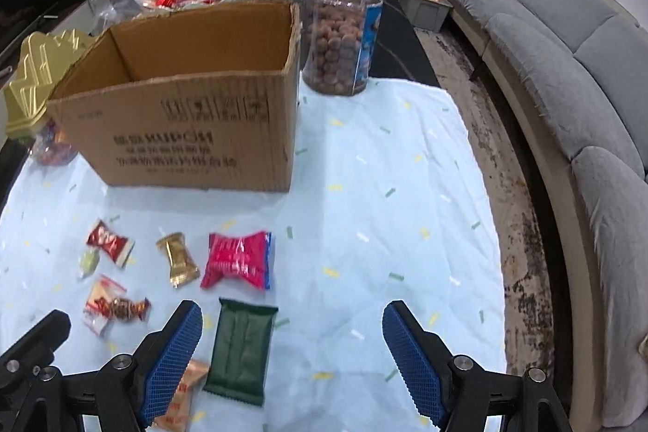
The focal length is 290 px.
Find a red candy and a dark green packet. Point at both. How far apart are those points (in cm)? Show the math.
Red candy: at (237, 258), depth ≈ 23.9 cm
Dark green packet: at (237, 369), depth ≈ 22.1 cm
Offset in the image plane ≈ 9.5 cm
Depth offset = 23.9 − 22.1 = 1.8 cm
Total distance = √(offset in the image plane² + depth offset²) = √(9.5² + 1.8²) = 9.7 cm
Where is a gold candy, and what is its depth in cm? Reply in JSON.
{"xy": [184, 270], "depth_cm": 25.9}
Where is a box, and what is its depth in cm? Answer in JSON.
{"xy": [184, 98], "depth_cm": 18.2}
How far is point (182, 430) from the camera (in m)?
0.19
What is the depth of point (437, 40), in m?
1.19
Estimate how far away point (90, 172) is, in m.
0.32
